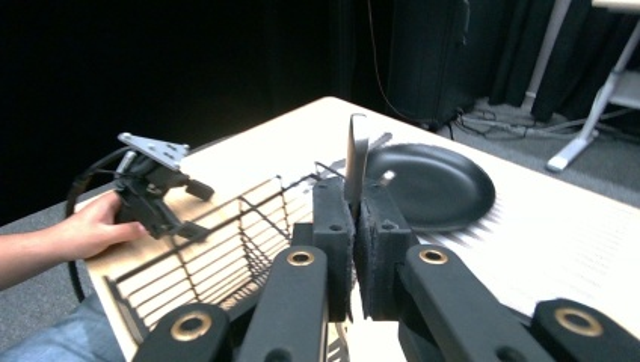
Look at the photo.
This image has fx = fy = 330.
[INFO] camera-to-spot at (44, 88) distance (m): 1.2
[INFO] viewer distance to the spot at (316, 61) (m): 1.7
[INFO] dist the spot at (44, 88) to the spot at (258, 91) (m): 0.9
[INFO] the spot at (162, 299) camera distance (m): 0.4
